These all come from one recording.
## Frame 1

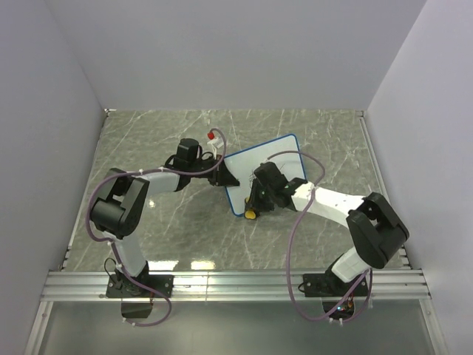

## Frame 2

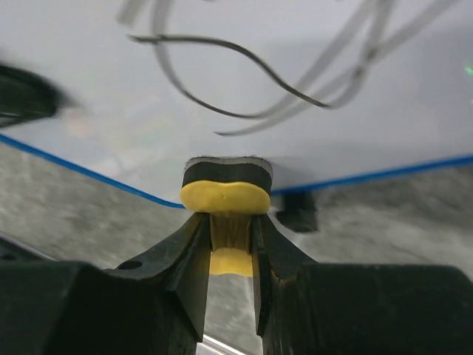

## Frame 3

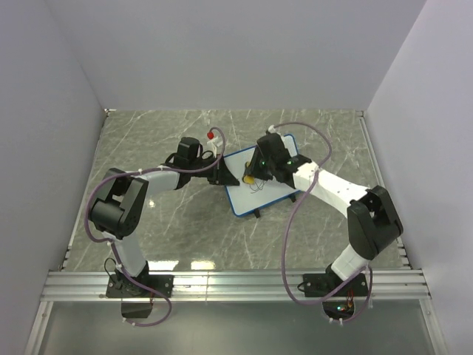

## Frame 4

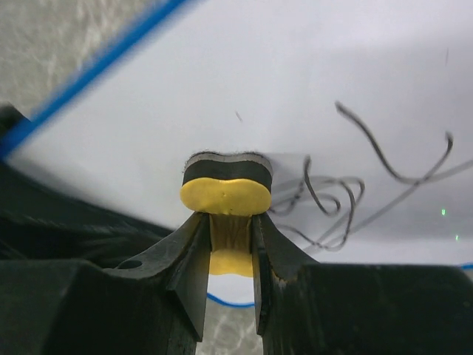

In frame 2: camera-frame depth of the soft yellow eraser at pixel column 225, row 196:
11.5 cm
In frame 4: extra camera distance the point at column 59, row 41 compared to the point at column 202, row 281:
23.4 cm
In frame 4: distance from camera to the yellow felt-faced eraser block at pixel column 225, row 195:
11.6 cm
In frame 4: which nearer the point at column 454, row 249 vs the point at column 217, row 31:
the point at column 217, row 31
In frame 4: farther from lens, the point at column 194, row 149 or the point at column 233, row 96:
the point at column 194, row 149
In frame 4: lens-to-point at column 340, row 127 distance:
10.7 cm
